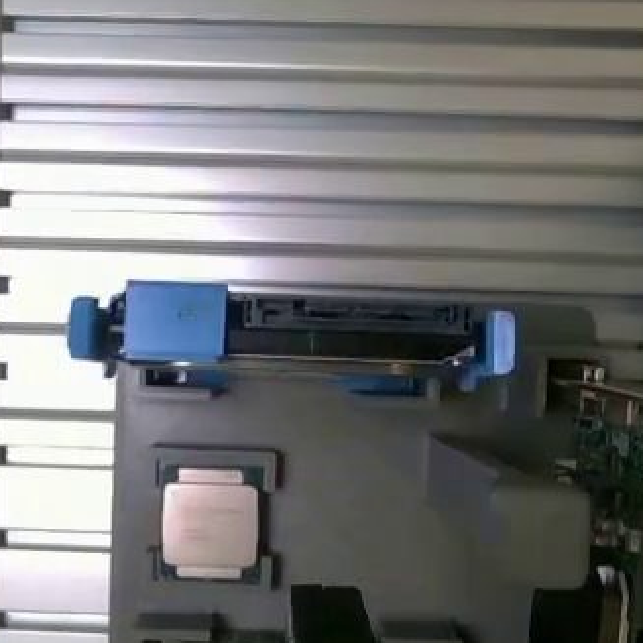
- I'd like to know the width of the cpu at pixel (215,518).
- 4.3 centimeters.
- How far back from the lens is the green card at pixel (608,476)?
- 30.0 centimeters.
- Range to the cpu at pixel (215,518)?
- 34.4 centimeters.
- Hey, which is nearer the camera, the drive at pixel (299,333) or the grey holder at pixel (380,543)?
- The drive.
